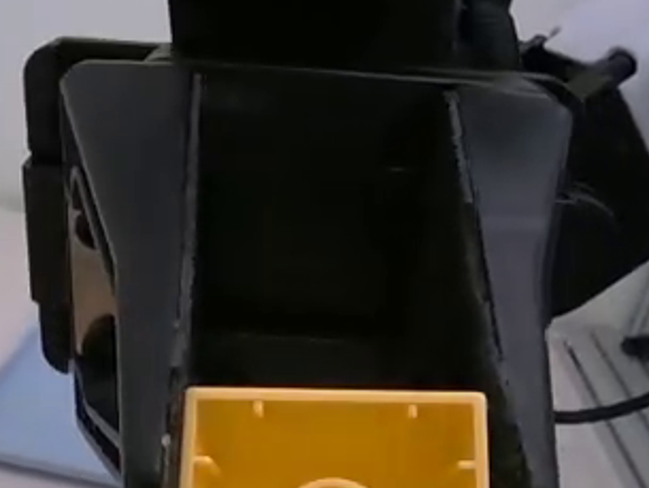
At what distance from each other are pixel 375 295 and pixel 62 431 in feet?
1.49

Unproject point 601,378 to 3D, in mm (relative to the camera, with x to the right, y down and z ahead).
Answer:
(275, 134, 815)

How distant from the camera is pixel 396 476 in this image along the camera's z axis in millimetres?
84

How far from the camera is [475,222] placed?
11.9cm

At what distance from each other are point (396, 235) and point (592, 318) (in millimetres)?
826

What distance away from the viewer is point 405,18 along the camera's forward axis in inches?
7.12

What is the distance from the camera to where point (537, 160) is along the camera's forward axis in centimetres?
13.0

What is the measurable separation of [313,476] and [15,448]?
0.49m

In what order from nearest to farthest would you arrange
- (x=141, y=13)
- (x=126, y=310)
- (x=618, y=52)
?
(x=126, y=310) < (x=618, y=52) < (x=141, y=13)

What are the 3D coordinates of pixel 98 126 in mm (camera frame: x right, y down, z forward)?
(-33, -17, 123)

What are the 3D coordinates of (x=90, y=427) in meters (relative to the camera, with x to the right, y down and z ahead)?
(-0.041, 0.032, 0.143)

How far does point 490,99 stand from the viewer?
0.14 m

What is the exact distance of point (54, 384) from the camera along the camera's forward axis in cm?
60.6

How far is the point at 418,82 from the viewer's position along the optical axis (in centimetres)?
14.4

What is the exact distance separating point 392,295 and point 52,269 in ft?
0.22

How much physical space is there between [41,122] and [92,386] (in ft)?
0.17

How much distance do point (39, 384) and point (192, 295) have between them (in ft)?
1.78

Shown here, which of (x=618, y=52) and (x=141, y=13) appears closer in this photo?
(x=618, y=52)

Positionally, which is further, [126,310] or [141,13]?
[141,13]

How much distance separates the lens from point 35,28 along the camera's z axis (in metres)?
0.85

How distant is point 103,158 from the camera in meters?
0.12

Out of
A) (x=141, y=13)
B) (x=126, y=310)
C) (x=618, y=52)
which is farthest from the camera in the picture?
(x=141, y=13)
